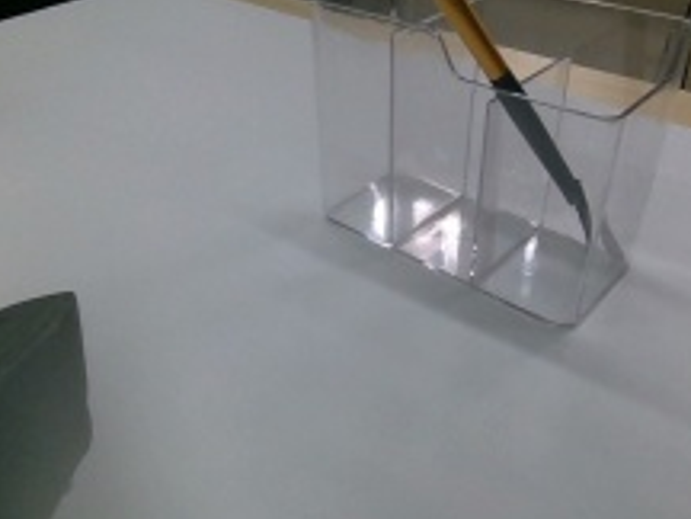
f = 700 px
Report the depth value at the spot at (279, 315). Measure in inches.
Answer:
10.5 inches from the camera.
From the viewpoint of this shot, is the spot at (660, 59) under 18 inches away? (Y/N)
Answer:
Y
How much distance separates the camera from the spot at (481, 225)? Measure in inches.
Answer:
Close to 10.1 inches.
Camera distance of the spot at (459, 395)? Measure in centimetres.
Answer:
Around 23.2 centimetres.
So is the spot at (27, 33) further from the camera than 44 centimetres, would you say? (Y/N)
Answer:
Y
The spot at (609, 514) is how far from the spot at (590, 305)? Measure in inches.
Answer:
Straight line: 3.4 inches.
